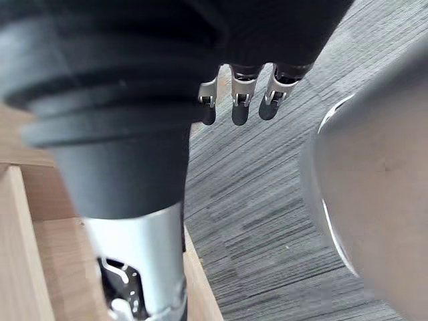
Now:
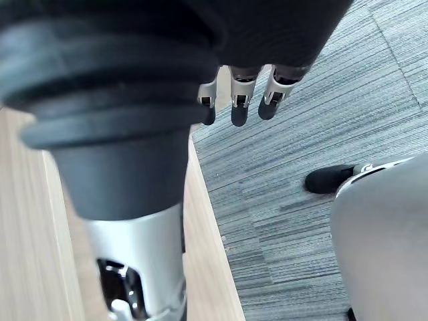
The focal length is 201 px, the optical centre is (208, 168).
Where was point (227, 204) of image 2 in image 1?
[200, 228]
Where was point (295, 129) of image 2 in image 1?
[244, 156]
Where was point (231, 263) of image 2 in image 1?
[210, 282]
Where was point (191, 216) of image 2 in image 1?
hidden
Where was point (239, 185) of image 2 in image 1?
[207, 210]
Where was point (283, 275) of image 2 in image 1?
[255, 289]
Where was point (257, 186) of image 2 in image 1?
[222, 210]
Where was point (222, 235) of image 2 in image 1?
[200, 257]
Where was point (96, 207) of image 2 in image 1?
on the gripper
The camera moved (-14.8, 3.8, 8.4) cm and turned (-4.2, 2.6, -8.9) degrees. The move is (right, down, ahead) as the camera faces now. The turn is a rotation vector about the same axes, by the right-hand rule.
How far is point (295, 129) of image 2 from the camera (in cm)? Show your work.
Match in image 1: (244, 156)
Lens distortion: small
Without the rotation = (244, 156) rotated by (4.2, -2.6, 8.9) degrees = (237, 146)
Disparity in x = 237 - 295 = -58 px
Pixels from centre = 237 - 208 = 29 px
Depth = (focal length * move right - pixels from centre * move ahead) / disparity = (201 * (-14.8) - 29 * 8.4) / (-58) = (-2974.8 - 243.6) / (-58) = -3218.4 / (-58) = 55.5 cm
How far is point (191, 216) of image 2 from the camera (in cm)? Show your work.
Match in image 1: hidden, so can't triangulate
Depth: about 63.1 cm
